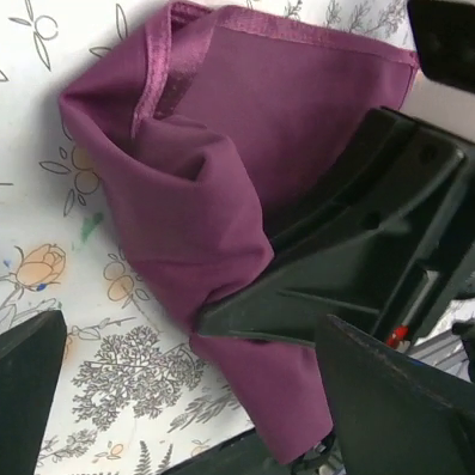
Question: Euclidean distance, fingertips → the cloth @ column 217, row 114 in millimetres? Answer in a sentence.
Answer: The distance separating the cloth @ column 217, row 114 from the fingertips is 88 mm.

